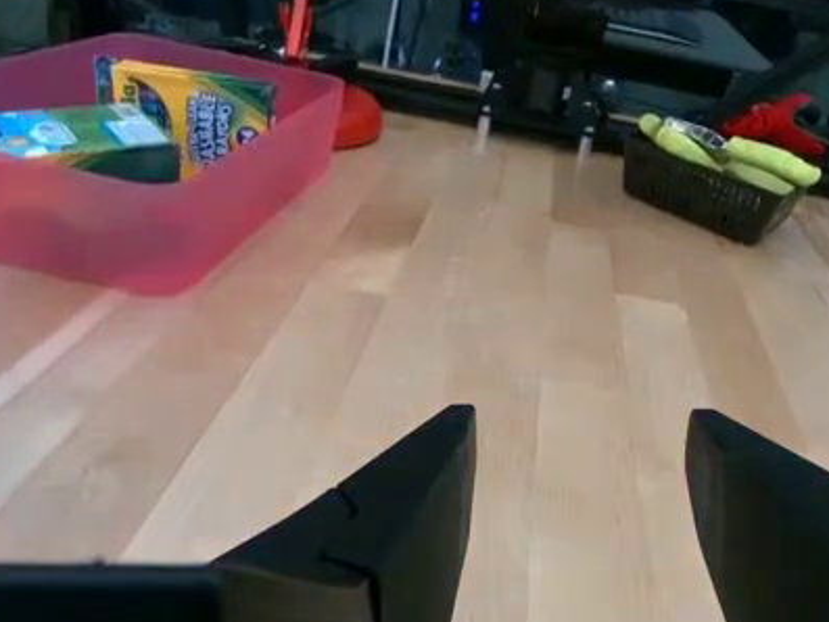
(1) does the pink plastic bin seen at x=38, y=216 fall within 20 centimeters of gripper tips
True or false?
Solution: false
